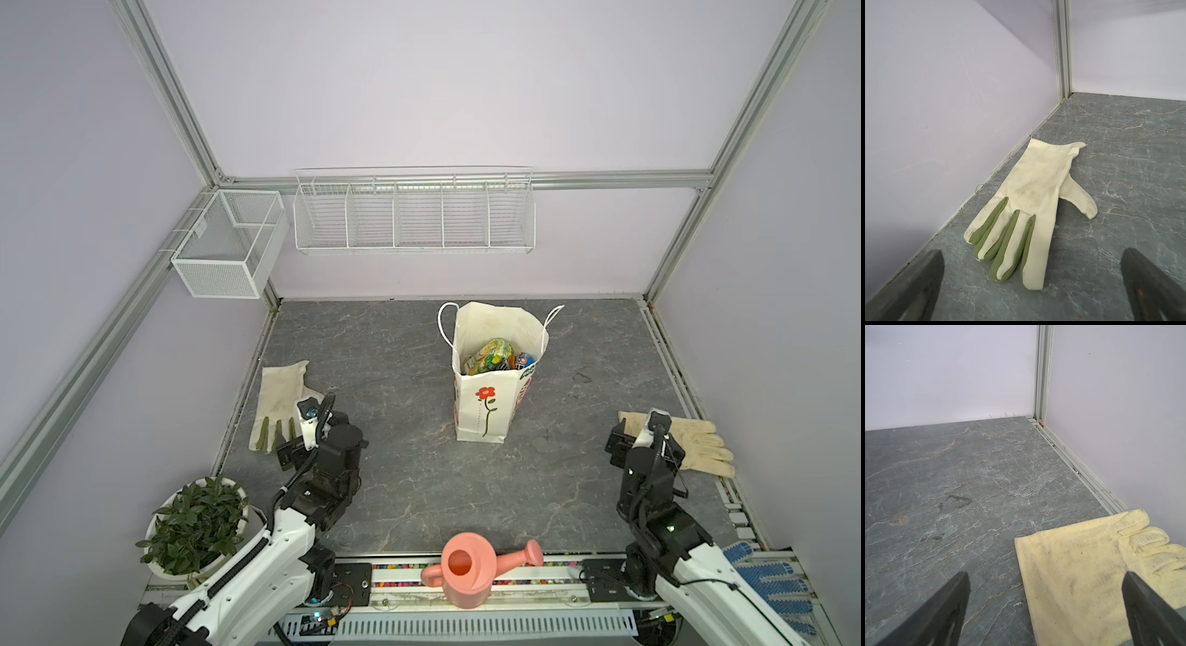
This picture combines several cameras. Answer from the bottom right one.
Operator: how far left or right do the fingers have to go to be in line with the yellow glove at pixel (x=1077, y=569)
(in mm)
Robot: 43 millimeters right
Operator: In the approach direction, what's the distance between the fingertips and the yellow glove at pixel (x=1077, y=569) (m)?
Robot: roughly 0.095 meters
